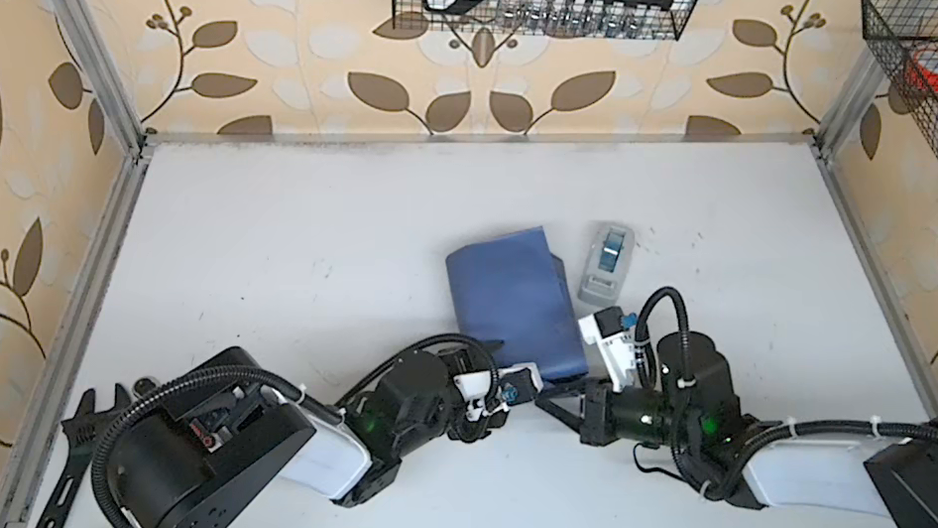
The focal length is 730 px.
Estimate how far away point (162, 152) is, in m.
1.232
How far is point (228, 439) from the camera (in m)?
0.544
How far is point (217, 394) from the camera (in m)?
0.522
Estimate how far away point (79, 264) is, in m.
1.129
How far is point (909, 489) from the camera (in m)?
0.465
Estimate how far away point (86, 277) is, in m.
1.119
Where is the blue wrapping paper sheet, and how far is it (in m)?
(514, 293), 0.953 m
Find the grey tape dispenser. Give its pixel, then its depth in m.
(610, 257), 1.020 m
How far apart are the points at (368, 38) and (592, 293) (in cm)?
50.3
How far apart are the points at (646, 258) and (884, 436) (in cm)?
56.0
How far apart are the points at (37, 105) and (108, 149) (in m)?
0.212
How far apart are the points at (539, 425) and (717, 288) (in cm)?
37.3
